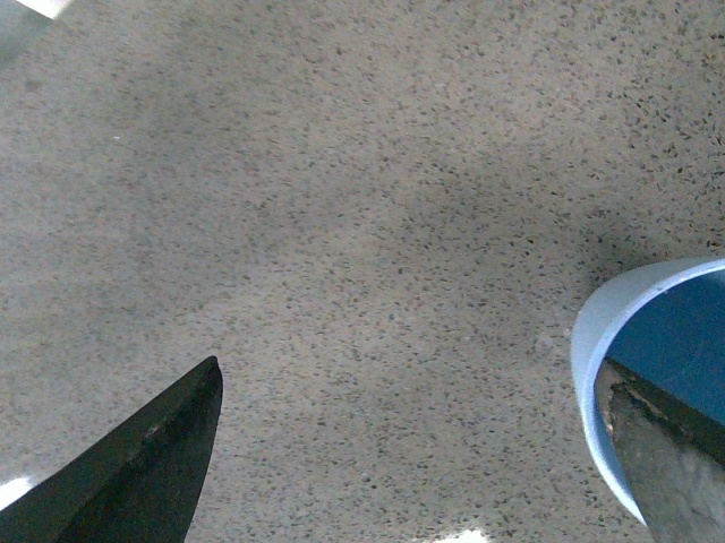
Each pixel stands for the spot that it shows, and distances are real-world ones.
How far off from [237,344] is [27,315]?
0.181 meters

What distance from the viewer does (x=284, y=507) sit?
0.868ft

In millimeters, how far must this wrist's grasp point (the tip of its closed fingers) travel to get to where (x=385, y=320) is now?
141

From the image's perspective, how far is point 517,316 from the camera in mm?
220

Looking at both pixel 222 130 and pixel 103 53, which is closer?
pixel 222 130

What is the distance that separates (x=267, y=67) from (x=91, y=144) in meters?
0.142

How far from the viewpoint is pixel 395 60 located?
239 millimetres

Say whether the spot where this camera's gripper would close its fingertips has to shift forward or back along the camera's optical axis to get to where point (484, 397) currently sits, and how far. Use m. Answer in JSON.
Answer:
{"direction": "forward", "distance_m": 0.125}

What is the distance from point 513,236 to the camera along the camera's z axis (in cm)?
22.0

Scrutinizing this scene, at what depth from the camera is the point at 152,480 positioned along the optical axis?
0.237ft

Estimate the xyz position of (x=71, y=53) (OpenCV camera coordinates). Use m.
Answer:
(-0.203, -0.157, 0.313)

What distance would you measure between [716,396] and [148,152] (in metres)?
0.333

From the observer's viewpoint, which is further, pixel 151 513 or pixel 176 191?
pixel 176 191

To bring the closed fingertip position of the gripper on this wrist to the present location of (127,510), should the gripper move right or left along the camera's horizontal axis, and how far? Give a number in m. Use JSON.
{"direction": "left", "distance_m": 0.044}

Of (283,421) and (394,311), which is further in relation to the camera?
(283,421)

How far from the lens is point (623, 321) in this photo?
0.110m

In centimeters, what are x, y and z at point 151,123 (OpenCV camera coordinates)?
(-13.7, -10.0, 29.2)

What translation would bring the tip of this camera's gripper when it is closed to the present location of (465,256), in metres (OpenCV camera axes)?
(0.043, -0.032, 0.127)

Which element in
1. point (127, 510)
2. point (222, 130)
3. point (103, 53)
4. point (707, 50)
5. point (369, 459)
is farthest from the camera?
point (103, 53)

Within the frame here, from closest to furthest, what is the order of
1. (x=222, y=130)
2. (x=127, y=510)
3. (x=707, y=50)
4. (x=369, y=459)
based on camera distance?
(x=127, y=510) → (x=707, y=50) → (x=369, y=459) → (x=222, y=130)

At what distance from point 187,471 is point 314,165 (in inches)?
7.79

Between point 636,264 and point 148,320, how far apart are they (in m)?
0.280

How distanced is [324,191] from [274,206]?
32mm

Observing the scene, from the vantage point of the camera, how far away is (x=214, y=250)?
0.277m

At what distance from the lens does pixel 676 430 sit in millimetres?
77

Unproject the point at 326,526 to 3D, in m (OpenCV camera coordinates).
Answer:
(-0.020, 0.142, 0.256)

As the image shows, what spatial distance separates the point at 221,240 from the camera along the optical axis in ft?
0.902
